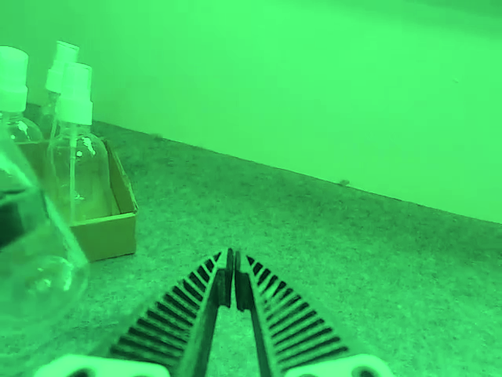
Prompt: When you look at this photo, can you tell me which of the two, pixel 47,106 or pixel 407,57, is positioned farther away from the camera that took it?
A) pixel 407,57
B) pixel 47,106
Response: A

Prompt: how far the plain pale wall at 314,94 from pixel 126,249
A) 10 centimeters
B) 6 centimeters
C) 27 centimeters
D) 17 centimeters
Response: C

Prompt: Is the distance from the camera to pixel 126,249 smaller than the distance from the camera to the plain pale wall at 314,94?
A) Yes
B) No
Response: A

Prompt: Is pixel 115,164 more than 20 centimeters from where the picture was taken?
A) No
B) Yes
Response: B

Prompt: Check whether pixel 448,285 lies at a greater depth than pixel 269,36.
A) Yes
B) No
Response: B

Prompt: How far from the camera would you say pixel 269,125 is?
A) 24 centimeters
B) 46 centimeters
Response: B

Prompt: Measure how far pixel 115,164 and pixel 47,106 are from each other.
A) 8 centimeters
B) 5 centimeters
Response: A

